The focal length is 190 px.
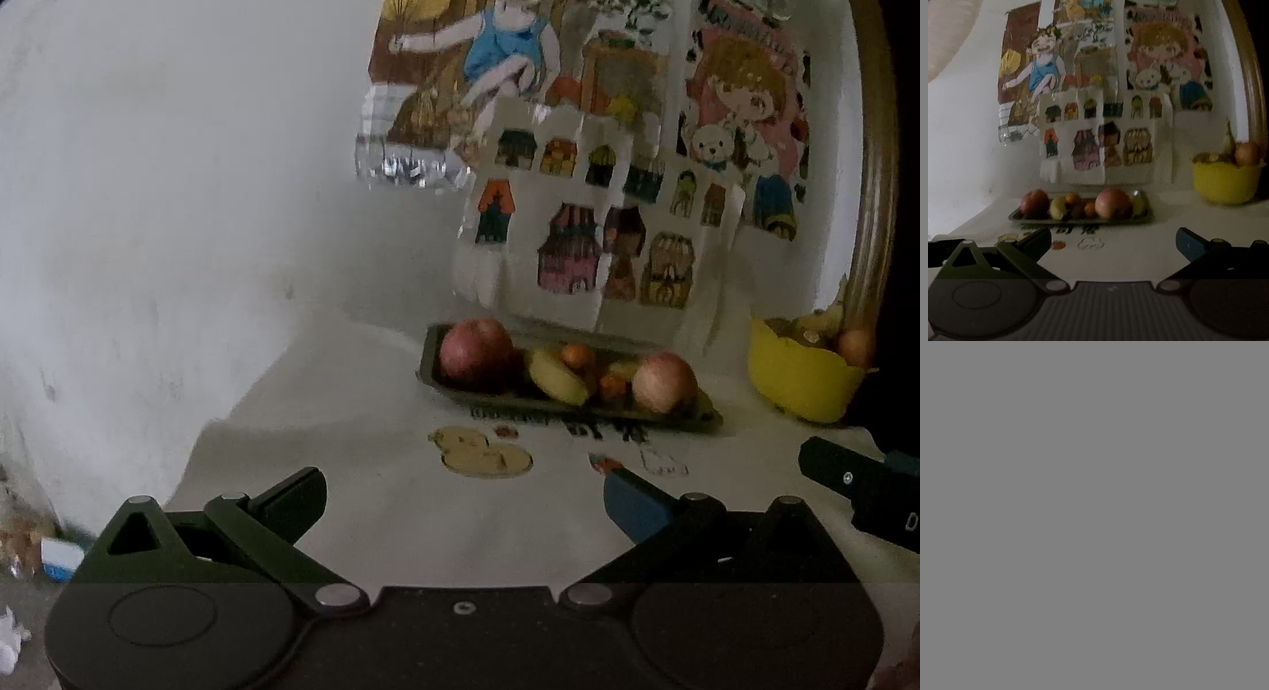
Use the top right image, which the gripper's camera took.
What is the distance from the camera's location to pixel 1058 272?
8.75 inches

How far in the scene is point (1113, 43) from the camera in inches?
19.11

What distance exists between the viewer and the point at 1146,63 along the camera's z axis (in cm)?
48.8

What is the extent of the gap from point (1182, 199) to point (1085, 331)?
47.5cm

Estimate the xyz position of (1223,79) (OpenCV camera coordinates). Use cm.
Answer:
(38.2, -29.6, 46.9)

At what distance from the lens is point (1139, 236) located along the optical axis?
305 mm

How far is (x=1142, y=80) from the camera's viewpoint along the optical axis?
1.631 feet

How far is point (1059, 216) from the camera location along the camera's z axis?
357mm

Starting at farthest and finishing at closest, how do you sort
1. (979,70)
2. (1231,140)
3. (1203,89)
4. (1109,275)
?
(979,70)
(1203,89)
(1231,140)
(1109,275)

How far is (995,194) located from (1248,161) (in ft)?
2.339

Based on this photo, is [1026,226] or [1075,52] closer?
[1026,226]

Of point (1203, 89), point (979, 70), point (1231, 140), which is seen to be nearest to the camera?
point (1231, 140)

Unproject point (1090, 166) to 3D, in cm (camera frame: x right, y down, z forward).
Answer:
(-2.1, -1.2, 53.5)

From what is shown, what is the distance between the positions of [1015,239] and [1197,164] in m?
0.397

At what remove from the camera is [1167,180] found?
1.742ft

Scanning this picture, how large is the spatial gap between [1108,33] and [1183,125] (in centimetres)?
35.8

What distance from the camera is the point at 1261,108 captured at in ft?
1.164

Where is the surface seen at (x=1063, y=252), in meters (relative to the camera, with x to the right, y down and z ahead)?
(-0.054, 0.123, 0.272)

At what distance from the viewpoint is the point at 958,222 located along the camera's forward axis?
62.0 cm

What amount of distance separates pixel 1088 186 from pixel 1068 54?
0.395 meters

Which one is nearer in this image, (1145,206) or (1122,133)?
(1145,206)

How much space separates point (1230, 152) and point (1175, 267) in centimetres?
28.6

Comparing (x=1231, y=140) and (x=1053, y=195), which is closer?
(x=1231, y=140)
